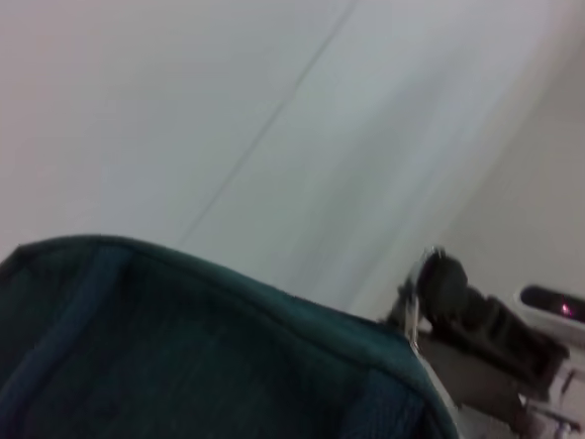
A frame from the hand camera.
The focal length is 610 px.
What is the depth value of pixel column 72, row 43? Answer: Maybe 433 millimetres.
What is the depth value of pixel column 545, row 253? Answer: Maybe 1707 millimetres.
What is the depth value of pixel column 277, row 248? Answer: Maybe 876 millimetres.
